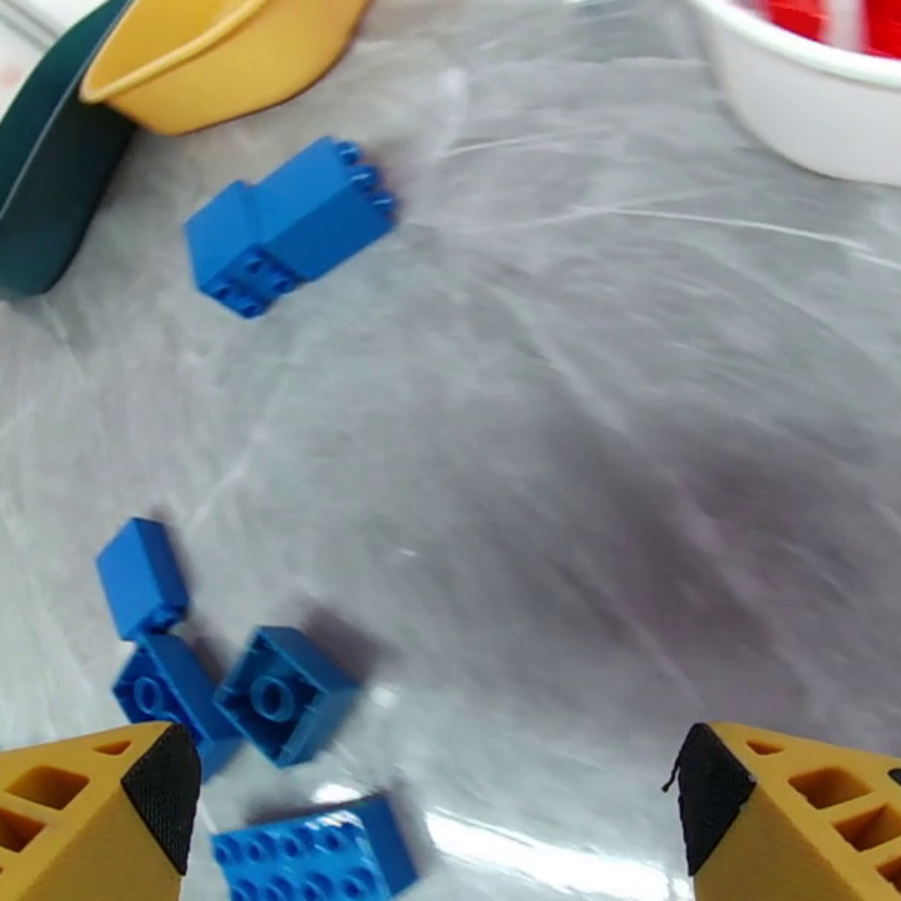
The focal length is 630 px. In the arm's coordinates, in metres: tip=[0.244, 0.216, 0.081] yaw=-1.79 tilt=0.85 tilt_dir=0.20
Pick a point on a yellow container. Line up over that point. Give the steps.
Yellow container: pixel (224, 45)
Spot straight below the gripper: (557, 706)
Offset right in the picture ≈ -0.106 m
Offset up in the picture ≈ 0.250 m
Picture right, in the arm's axes = (cos(yaw), sin(yaw)) = (cos(-1.79), sin(-1.79)) = (-0.217, -0.976)
Picture up, in the arm's axes = (-sin(yaw), cos(yaw)) = (0.976, -0.217)
Move = offset right * picture right + offset up * picture up = -0.106 * (-0.217, -0.976) + 0.250 * (0.976, -0.217) = (0.267, 0.049) m
Target = tip + move = (0.244, 0.216) + (0.267, 0.049) = (0.511, 0.265) m
Distance to move = sqrt(0.267^2 + 0.049^2) = 0.271 m
Lined up already (within 0.02 m)? 0.271 >= 0.02, so no
